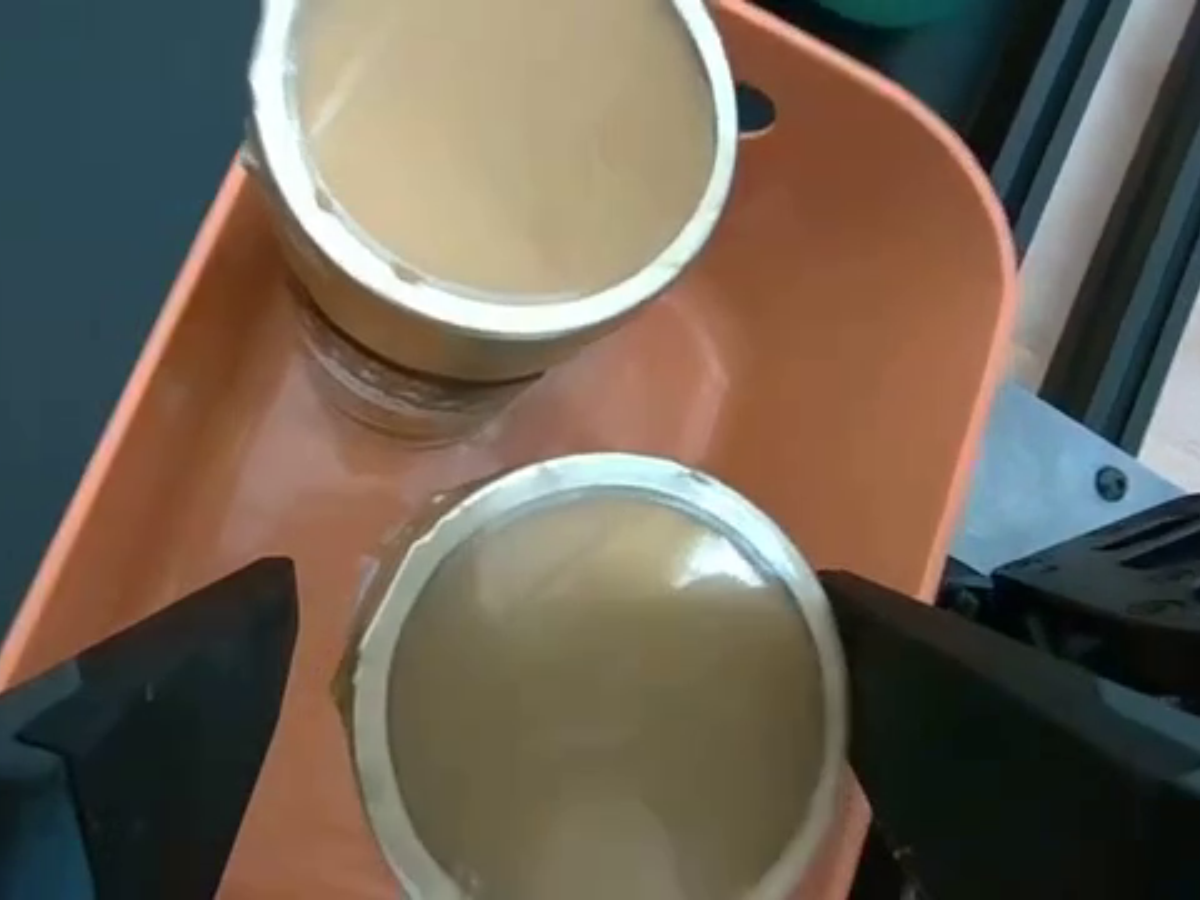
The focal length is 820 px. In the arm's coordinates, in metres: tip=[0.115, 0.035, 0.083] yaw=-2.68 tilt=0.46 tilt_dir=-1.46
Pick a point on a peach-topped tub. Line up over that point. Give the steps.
Peach-topped tub: at (593, 676)
Where the gripper would land: (563, 591)
Gap right in the image ≈ -0.002 m
Gap up in the image ≈ -0.008 m
Image right, in the arm's axes = (cos(yaw), sin(yaw)) = (cos(-2.68), sin(-2.68)) = (-0.895, -0.445)
Image up, in the arm's axes = (-sin(yaw), cos(yaw)) = (0.445, -0.895)
Move = gap right * image right + gap up * image up = -0.002 * (-0.895, -0.445) + (-0.008) * (0.445, -0.895) = (-0.002, 0.008) m
New position = tip + move = (0.115, 0.035) + (-0.002, 0.008) = (0.113, 0.043) m
Distance to move = sqrt((-0.002)^2 + 0.008^2) = 0.008 m
Already lined up (within 0.02 m)? 0.008 < 0.02, so yes
